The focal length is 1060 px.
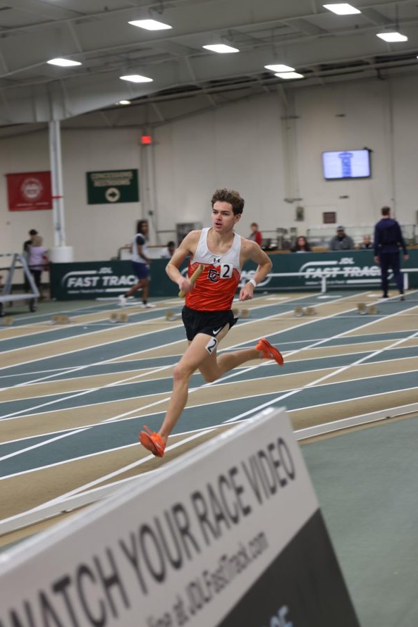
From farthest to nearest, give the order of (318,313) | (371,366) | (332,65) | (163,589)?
(332,65), (318,313), (371,366), (163,589)

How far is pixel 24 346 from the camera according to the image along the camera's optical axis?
58.9 feet

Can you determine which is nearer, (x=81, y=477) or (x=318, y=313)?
(x=81, y=477)

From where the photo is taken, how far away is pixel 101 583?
8.15 ft

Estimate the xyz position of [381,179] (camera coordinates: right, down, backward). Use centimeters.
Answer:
(571, -441, -3528)

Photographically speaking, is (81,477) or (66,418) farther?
(66,418)

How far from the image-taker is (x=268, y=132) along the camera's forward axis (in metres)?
36.9

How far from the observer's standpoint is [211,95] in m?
37.4

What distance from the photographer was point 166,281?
28.7m

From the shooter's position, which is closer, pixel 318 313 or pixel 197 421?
pixel 197 421

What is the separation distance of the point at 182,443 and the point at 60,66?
21.6 meters

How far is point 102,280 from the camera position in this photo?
95.6ft

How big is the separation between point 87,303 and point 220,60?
8.21 m

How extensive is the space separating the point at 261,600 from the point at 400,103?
33.4 m

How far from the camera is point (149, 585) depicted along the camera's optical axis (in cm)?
267

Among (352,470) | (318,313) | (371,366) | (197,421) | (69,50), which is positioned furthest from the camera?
(69,50)

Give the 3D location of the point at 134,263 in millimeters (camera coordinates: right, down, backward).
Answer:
(-1647, -1120, -23703)

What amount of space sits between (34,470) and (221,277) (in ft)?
6.72

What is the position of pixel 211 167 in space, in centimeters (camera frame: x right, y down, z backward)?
(7, -518, -3782)

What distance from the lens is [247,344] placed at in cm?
1628

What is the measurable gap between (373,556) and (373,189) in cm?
3075

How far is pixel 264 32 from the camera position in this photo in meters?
28.4

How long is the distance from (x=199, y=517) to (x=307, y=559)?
816 millimetres
